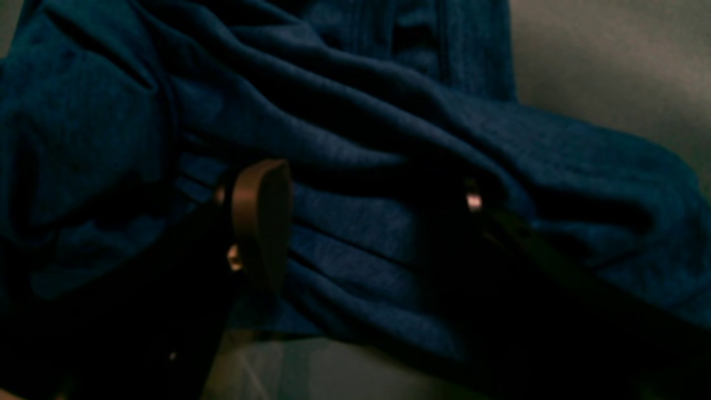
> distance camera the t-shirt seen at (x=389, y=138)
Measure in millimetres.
That's 97 mm.
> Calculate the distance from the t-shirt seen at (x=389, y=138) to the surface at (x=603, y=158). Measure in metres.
Just about 0.06 m.
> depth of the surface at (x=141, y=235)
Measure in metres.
Approximately 0.11 m.
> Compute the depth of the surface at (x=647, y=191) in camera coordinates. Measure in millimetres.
Around 81 mm.
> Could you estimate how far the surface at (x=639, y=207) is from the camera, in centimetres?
Close to 8 cm.
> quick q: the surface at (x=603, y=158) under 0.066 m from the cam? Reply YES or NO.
NO
